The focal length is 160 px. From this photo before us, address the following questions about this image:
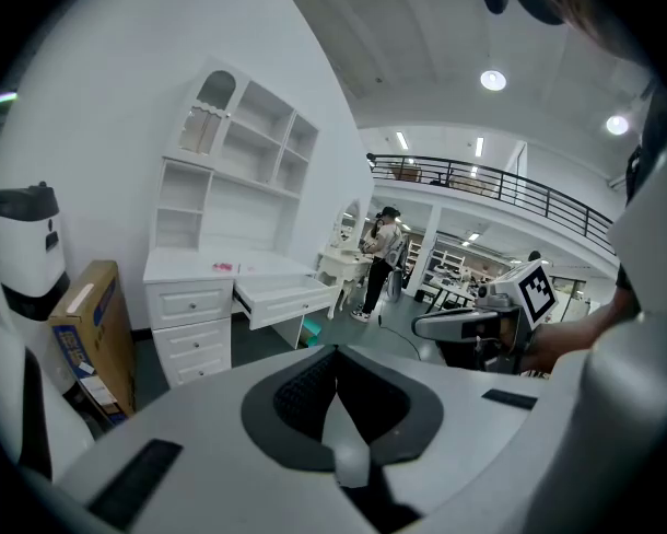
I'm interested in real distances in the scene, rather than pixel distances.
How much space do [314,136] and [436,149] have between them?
17.087 ft

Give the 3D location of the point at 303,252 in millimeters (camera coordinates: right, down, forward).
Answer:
(-353, -173, 1917)

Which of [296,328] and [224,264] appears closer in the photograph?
[224,264]

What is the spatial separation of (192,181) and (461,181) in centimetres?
537.0

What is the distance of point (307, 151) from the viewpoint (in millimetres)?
1238

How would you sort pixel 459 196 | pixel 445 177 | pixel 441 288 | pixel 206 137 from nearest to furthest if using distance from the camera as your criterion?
pixel 206 137, pixel 441 288, pixel 459 196, pixel 445 177

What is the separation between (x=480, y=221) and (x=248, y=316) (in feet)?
17.84

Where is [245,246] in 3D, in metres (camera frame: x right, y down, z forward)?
(-0.756, -0.173, 1.318)

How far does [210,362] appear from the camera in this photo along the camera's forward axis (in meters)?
0.74

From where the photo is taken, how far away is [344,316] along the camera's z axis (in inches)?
89.76

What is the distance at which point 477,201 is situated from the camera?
9.935 feet

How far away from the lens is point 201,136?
609 mm

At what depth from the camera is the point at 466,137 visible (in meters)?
3.20

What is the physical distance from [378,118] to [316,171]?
13.612ft

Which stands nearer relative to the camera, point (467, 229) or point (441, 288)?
point (441, 288)

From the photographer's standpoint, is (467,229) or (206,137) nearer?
(206,137)

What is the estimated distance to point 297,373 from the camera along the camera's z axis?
0.222ft

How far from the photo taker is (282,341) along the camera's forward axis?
1449 mm

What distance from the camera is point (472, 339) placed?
0.492ft

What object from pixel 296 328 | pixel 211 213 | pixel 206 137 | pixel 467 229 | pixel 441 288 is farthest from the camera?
pixel 467 229

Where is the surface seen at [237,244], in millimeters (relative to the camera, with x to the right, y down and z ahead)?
(-794, -185, 1257)

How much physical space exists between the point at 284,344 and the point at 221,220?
3.903 feet

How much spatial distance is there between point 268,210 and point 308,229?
0.57 meters
